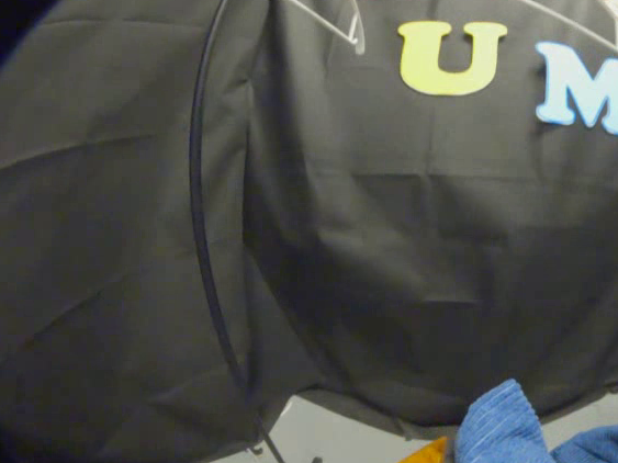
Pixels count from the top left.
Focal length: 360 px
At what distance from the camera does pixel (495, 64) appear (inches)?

About 29.3 inches.

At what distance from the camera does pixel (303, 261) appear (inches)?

About 40.6 inches.

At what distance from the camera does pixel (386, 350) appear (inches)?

About 37.3 inches.

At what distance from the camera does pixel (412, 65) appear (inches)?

About 34.3 inches.

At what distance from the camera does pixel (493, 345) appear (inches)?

About 30.9 inches.

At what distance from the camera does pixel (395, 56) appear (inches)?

About 34.5 inches.

